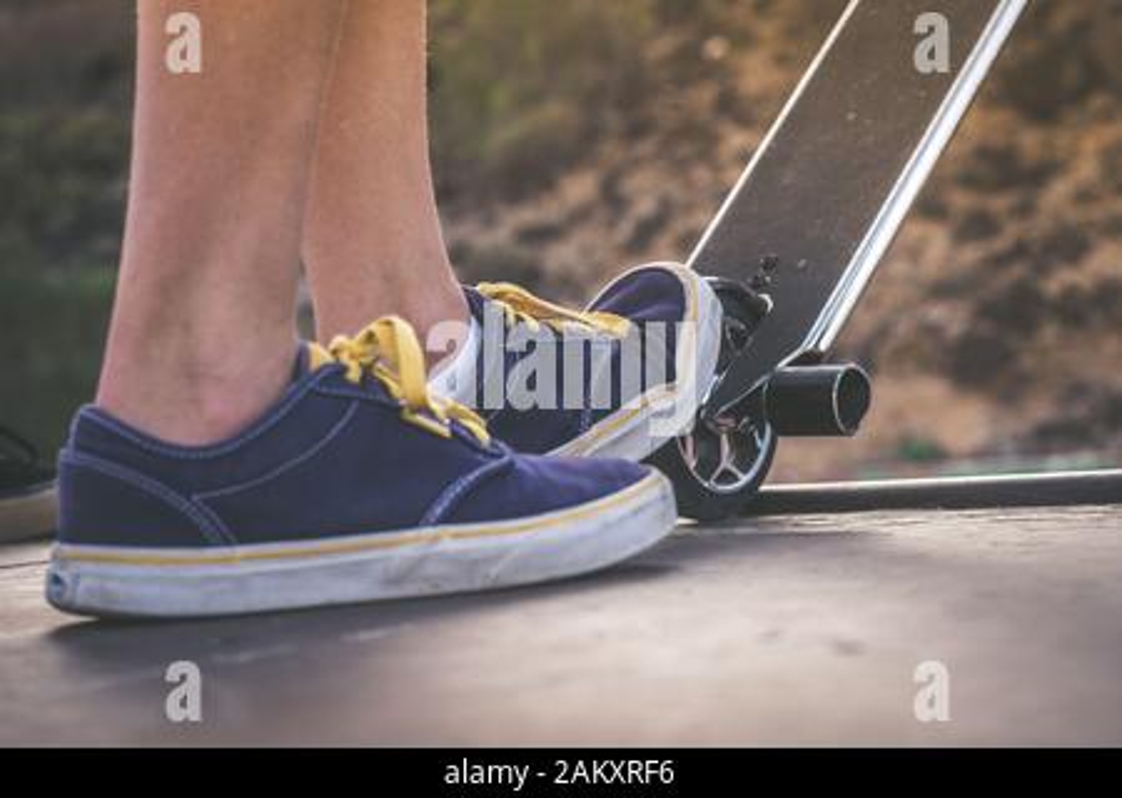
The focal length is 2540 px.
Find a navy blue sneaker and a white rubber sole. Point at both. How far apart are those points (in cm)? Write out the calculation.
Navy blue sneaker: at (332, 499), depth ≈ 111.8 cm
White rubber sole: at (362, 562), depth ≈ 112.2 cm
Offset in the image plane ≈ 3.1 cm
Depth offset = 112.2 - 111.8 = 0.4 cm
Distance = sqrt(offset in the image plane^2 + depth offset^2) = sqrt(3.1^2 + 0.4^2) = 3.1 cm
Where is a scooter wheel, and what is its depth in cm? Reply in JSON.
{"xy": [716, 467], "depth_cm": 143.0}
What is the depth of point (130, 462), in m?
1.102
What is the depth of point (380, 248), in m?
1.302
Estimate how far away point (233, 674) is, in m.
1.011
